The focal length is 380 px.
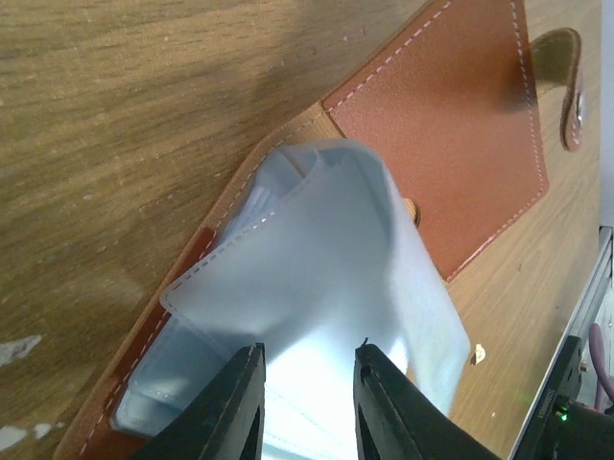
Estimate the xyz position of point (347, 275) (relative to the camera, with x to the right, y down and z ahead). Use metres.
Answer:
(0.012, 0.011, 0.104)

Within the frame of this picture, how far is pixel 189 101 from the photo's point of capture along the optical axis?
86mm

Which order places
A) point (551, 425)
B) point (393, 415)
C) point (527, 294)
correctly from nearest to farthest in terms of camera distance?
point (393, 415) → point (527, 294) → point (551, 425)

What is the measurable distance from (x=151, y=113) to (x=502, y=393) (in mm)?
279

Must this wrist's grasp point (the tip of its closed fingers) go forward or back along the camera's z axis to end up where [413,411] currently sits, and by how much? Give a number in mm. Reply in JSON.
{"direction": "back", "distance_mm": 34}

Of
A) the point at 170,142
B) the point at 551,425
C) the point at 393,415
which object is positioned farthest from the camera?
the point at 551,425

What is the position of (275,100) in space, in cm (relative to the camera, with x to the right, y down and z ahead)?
(-0.8, -3.7, 10.3)

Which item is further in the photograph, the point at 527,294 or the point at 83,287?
the point at 527,294

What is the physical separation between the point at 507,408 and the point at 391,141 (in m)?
0.246

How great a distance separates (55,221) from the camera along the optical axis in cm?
7.0

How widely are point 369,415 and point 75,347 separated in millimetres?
62

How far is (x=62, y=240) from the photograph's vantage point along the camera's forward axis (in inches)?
2.81

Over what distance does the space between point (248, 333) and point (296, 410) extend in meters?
0.032

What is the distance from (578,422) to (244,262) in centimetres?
35.1

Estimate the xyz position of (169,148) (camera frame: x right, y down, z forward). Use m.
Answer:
(-0.031, -0.019, 0.084)

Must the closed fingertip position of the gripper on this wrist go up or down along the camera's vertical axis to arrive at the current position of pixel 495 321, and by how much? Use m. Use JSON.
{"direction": "down", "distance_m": 0.021}

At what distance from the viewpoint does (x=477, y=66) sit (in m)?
0.116

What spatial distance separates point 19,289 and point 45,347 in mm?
12

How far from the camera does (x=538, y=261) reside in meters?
0.288

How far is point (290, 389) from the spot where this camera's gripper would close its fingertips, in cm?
1.2

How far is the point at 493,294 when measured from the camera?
22.8 centimetres

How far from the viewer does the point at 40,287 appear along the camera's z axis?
7.0 centimetres

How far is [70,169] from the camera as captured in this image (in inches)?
2.80

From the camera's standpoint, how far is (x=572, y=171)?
0.336m

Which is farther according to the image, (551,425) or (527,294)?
(551,425)

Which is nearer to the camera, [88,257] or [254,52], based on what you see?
[88,257]

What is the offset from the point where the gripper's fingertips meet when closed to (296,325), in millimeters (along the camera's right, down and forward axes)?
(-3, -10, 3)
